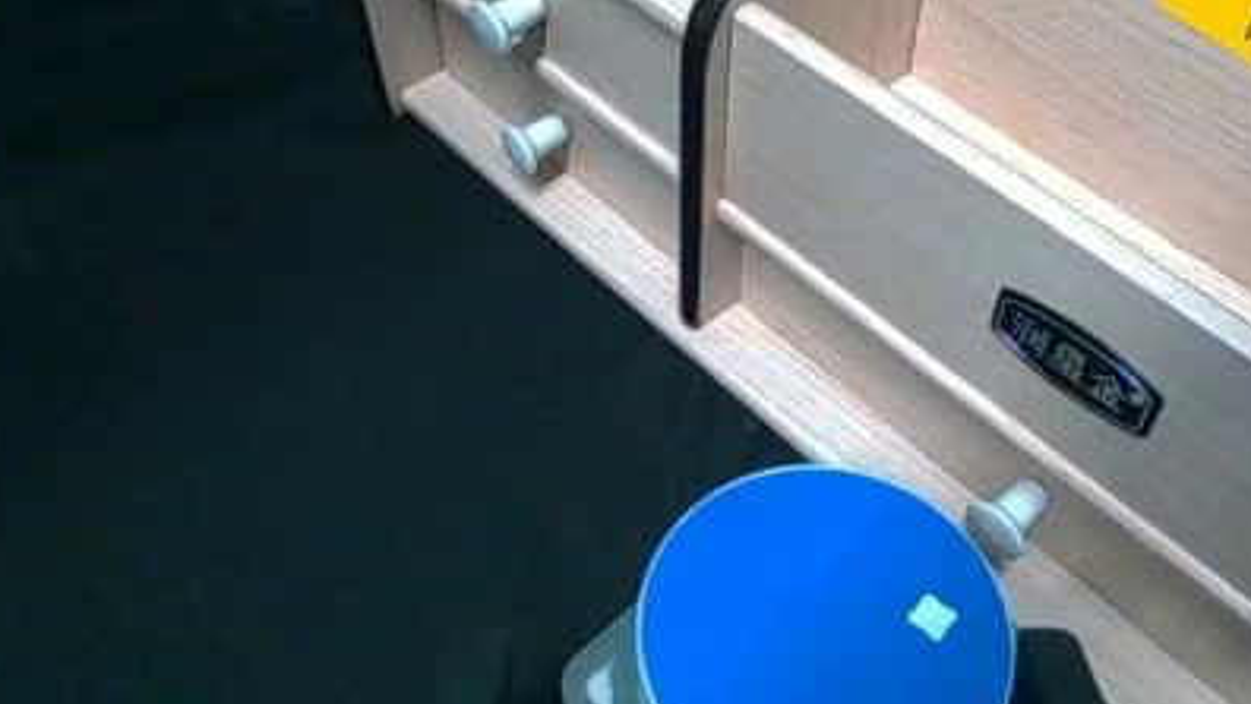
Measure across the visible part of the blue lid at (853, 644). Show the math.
True size ≈ 5.2 cm
Edge pixels: (636, 644), (1012, 644)
Size in pixels = 1012 − 636 = 376 px
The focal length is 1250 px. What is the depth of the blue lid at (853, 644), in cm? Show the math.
Depth = focal length × true size ÷ size in pixels = 1250 × 5.2 ÷ 376 = 17.3 cm
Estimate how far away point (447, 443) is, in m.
0.26
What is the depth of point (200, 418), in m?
0.26
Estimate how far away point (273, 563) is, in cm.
23.9
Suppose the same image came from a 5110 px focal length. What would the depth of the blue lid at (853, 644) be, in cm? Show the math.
Depth = focal length × true size ÷ size in pixels = 5110 × 5.2 ÷ 376 = 70.7 cm
